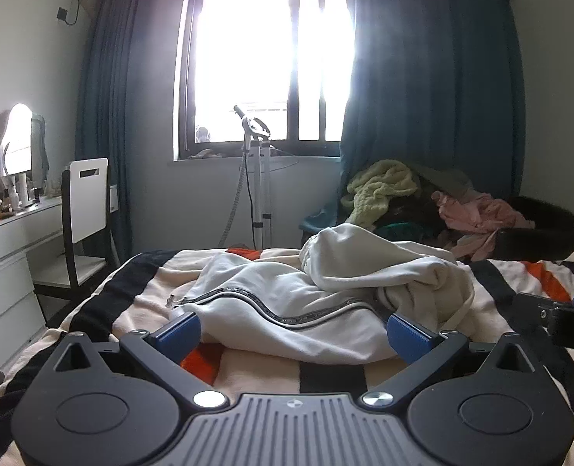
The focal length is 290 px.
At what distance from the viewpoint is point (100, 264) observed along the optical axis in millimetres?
1314

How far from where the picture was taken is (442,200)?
1313 mm

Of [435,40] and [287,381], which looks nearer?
[287,381]

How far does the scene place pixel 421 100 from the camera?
1534mm

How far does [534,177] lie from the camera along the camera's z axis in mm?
1478

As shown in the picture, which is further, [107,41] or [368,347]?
[107,41]

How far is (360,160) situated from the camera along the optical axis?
5.334 feet

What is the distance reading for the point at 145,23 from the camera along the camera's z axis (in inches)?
59.45

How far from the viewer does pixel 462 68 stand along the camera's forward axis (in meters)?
1.458

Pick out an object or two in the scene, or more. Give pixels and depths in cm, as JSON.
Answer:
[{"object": "white zip jacket", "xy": [292, 309], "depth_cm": 47.6}, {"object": "striped bed", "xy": [253, 367], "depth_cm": 36.5}]

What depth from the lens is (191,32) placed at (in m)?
1.655

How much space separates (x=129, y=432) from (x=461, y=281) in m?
0.495

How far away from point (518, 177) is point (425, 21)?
130.2 centimetres

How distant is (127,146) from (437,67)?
2.157 m

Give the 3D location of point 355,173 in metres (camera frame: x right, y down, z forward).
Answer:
(0.396, -0.351, 1.632)

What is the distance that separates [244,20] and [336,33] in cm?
65.1

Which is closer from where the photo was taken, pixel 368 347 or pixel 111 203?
pixel 368 347

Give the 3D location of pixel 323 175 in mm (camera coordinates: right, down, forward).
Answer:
(226, -352, 1751)
